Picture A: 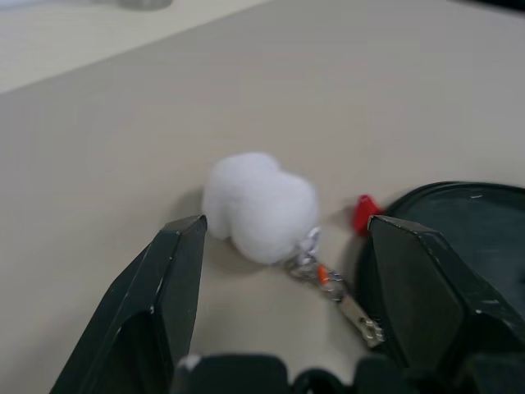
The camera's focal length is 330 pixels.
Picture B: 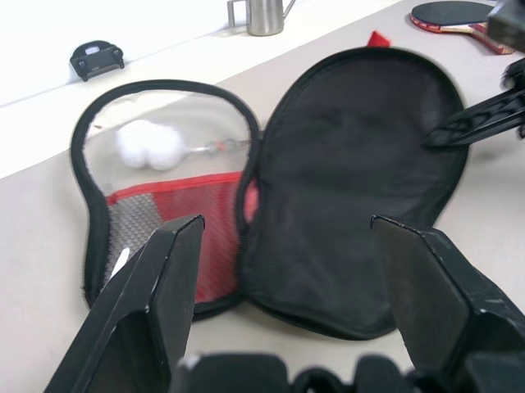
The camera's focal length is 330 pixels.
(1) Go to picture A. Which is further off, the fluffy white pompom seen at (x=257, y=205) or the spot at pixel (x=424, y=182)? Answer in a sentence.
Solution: The more distant is the spot at pixel (x=424, y=182).
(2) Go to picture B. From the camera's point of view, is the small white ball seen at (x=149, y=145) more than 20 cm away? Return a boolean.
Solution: true
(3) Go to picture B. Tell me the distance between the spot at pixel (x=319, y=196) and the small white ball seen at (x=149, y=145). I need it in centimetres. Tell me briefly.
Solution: roughly 16 cm
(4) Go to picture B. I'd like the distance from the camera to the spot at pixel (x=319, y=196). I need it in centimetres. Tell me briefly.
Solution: 26 cm or so.
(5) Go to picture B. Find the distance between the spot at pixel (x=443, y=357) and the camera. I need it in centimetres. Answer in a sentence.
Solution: The camera is 7 cm from the spot at pixel (x=443, y=357).
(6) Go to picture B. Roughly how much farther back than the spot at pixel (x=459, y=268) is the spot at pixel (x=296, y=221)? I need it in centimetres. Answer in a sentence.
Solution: My estimate is 18 cm.
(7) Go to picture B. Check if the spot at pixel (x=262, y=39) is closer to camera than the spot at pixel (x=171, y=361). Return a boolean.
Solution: false
